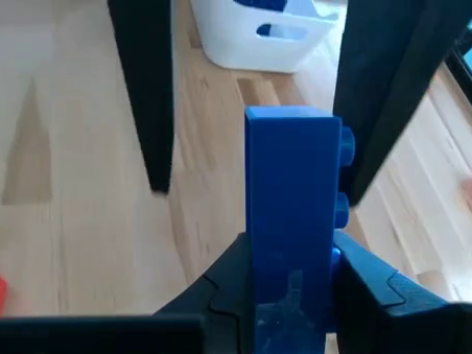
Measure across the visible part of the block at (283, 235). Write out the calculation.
True size ≈ 2.1 cm
Edge pixels: (248, 235), (332, 235)
Size in pixels = 332 − 248 = 84 px
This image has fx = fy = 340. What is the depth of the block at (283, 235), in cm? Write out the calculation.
Distance = focal length × true size ÷ size in pixels = 340 × 2.1 ÷ 84 = 8.5 cm
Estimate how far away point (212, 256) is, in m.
0.28
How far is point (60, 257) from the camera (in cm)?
23.4
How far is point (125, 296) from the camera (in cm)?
23.8
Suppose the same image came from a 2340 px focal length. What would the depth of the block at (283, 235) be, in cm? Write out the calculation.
Distance = focal length × true size ÷ size in pixels = 2340 × 2.1 ÷ 84 = 58.5 cm
